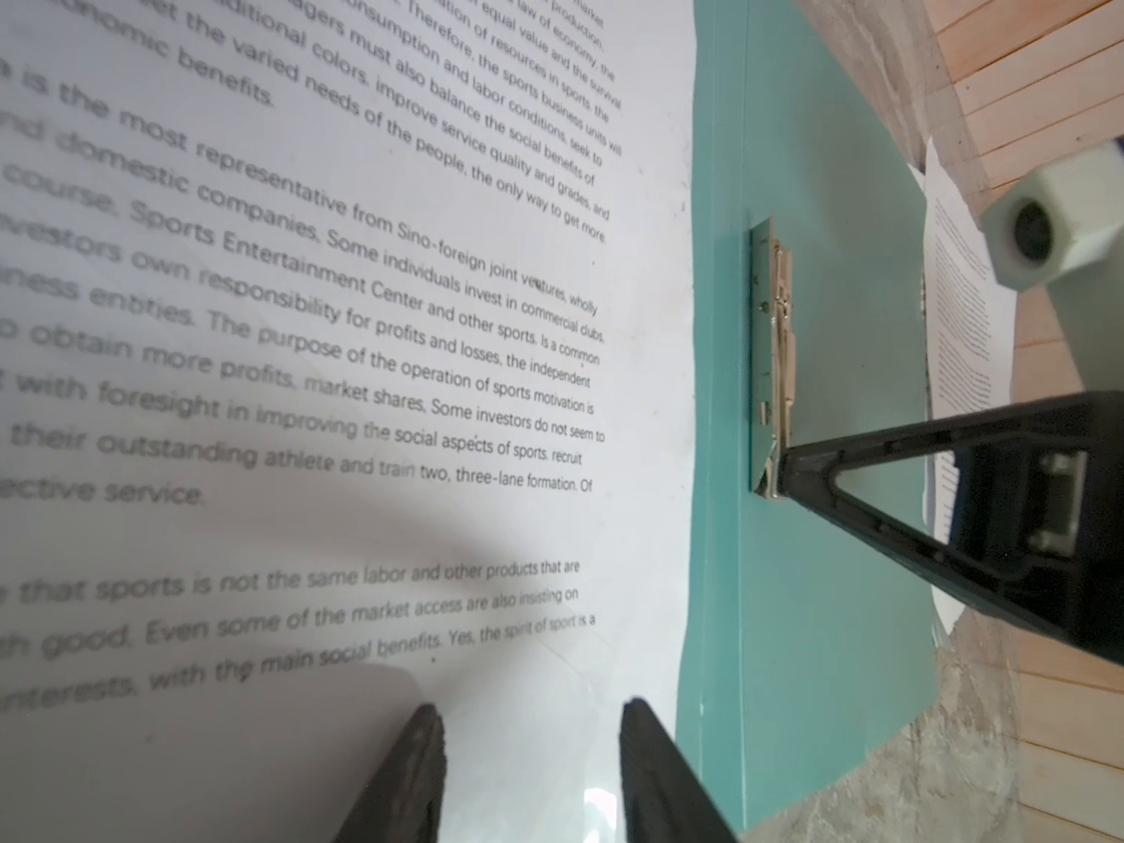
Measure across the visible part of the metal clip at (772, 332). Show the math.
Physical size: about 9.0 cm
Edge pixels: (772, 499), (773, 235)
Apparent size = sqrt((773 - 772)^2 + (499 - 235)^2) = 264 px
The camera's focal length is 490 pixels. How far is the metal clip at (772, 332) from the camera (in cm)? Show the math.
Distance = focal length * physical size / apparent size = 490 * 9.0 / 264 = 16.7 cm
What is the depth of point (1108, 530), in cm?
12.9
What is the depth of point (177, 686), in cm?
7.1
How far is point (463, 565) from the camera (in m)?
0.101
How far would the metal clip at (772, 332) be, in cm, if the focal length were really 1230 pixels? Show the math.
Distance = focal length * physical size / apparent size = 1230 * 9.0 / 264 = 41.9 cm
